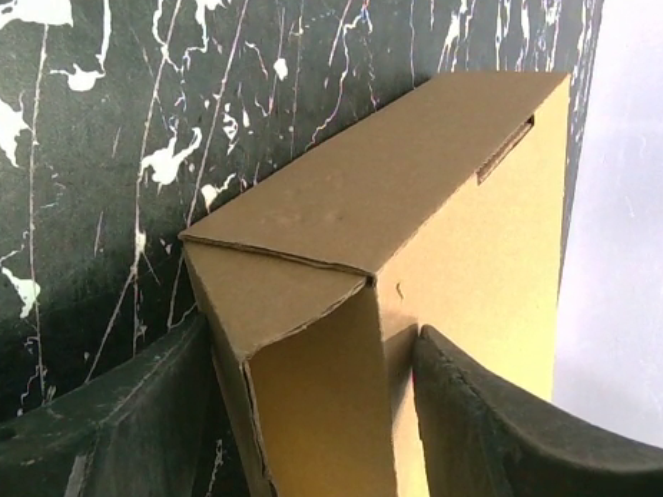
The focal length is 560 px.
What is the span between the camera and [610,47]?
2.286 ft

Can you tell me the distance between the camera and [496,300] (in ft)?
0.643

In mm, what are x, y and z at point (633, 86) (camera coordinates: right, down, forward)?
(364, -195, 688)

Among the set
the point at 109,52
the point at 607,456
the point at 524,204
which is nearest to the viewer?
the point at 607,456

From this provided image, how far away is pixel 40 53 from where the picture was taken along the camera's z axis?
0.111 metres

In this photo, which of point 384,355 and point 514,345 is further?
point 514,345

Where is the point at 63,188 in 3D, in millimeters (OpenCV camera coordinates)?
(-58, -13, 119)

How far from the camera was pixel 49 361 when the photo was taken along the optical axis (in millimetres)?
122

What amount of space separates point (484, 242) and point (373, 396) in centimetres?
6.9

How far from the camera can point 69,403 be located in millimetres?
88

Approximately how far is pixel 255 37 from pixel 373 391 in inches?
4.18

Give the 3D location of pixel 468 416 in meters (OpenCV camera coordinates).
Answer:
(0.022, 0.027, 0.090)

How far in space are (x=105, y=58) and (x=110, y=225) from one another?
38 millimetres

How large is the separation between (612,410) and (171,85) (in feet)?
2.504

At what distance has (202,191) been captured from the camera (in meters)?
0.155

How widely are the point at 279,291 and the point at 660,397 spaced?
29.07 inches

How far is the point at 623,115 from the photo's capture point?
2.282ft

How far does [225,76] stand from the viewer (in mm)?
157

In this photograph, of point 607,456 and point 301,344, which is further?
point 301,344

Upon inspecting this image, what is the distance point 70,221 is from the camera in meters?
0.122

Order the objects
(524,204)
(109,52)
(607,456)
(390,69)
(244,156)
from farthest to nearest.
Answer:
(390,69) → (524,204) → (244,156) → (109,52) → (607,456)

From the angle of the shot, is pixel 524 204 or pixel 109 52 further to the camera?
pixel 524 204

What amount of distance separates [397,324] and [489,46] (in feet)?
0.871
